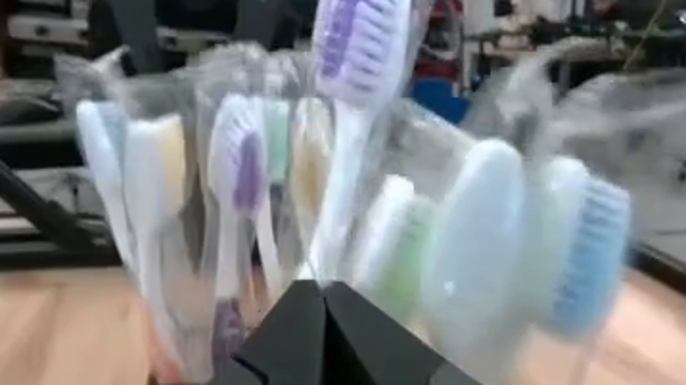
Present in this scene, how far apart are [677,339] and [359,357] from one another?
46.1 centimetres

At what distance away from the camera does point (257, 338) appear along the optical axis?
0.080 m

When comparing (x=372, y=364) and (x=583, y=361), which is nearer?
(x=372, y=364)

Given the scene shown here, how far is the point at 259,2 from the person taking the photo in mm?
289

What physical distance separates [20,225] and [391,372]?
64.9 cm

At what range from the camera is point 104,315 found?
463 mm

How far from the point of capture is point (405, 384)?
0.229ft

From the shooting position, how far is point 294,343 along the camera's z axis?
79 millimetres

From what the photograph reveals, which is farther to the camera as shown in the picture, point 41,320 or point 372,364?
point 41,320

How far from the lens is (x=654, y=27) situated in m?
4.778

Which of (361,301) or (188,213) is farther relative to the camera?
(188,213)

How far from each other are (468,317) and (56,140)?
89.3 centimetres

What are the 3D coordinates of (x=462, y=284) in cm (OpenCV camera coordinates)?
(2.4, 1.9, 13.4)

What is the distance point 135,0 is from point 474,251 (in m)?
0.206

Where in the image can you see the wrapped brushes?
(347,140)

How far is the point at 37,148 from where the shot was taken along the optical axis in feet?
2.914

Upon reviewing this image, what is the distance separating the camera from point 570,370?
1.382 ft

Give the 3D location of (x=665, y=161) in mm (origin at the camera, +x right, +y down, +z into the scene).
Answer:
(2330, -222, 4887)
